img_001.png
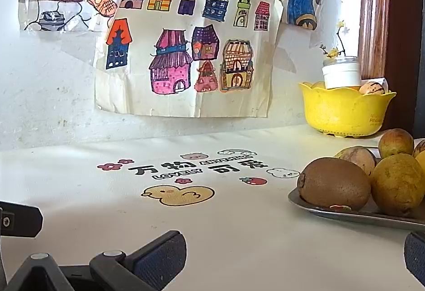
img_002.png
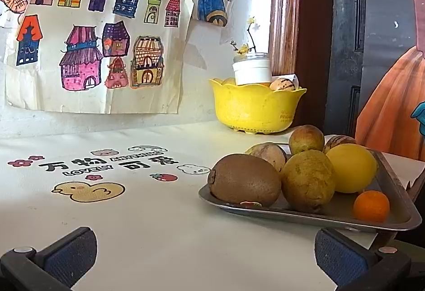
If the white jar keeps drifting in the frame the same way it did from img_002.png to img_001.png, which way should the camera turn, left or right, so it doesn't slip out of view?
Right.
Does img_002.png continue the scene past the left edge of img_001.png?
No.
